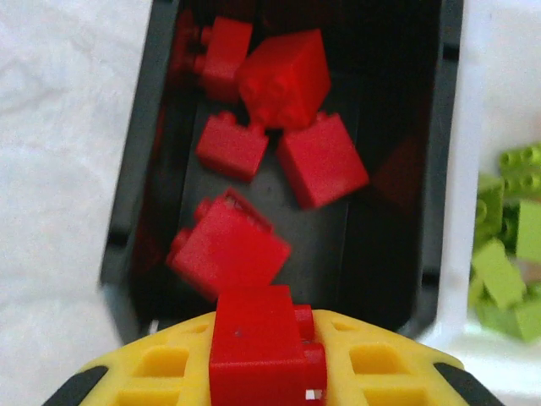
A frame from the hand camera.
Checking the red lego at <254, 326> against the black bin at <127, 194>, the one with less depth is the red lego.
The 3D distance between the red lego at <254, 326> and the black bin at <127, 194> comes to 68 millimetres.
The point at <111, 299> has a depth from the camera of 114 millimetres.
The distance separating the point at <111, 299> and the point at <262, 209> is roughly 99 millimetres.
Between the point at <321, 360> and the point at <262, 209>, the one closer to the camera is the point at <321, 360>.
